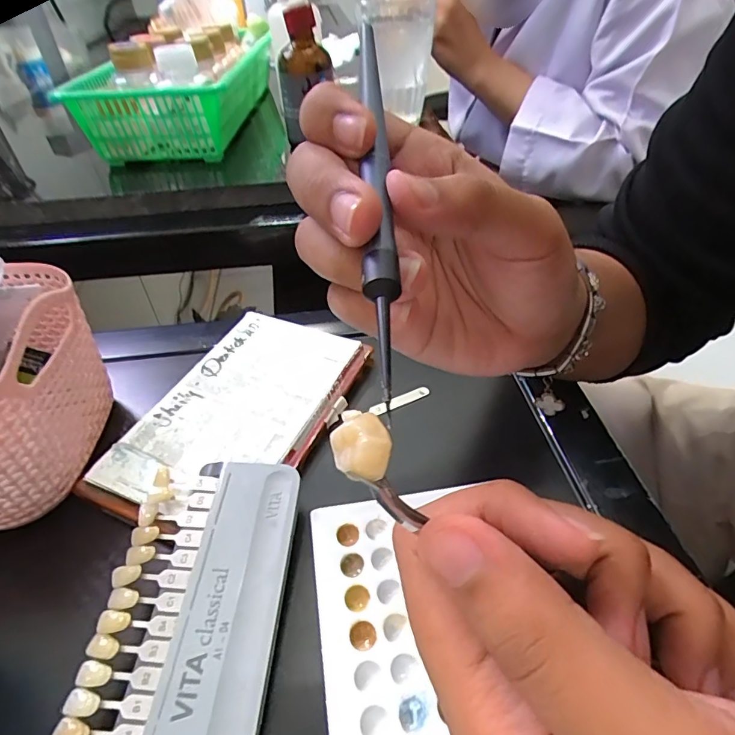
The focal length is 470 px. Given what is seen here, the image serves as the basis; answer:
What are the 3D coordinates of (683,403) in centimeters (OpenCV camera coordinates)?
(27.0, 3.1, 40.2)

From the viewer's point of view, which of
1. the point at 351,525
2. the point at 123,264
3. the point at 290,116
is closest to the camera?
the point at 351,525

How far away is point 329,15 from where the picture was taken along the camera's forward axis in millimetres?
1470

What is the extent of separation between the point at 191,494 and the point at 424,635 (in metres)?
0.151

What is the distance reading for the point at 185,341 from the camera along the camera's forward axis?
32.7 centimetres

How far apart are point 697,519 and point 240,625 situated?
346mm

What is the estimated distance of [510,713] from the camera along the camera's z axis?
0.282 ft

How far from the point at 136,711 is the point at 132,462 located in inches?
4.24

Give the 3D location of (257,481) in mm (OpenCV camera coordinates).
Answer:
(-51, 52, 216)

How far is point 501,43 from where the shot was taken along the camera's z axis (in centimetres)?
60.3

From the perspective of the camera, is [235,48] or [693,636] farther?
[235,48]

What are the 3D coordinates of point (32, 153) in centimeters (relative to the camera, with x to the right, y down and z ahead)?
(-54.8, -35.0, 76.7)

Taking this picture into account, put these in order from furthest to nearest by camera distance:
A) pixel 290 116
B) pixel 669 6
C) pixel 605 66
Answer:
pixel 605 66 > pixel 669 6 > pixel 290 116

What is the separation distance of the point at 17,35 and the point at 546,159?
73.4 cm

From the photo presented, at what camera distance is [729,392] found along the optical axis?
0.414m

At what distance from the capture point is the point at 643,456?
38.3cm

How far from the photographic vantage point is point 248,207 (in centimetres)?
35.6

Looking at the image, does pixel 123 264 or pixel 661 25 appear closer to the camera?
pixel 123 264

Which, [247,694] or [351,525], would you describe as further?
[351,525]

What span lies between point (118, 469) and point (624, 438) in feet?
1.242

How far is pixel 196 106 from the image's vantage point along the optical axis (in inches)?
13.89

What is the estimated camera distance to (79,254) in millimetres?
344

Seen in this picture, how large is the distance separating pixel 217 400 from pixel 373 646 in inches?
5.91
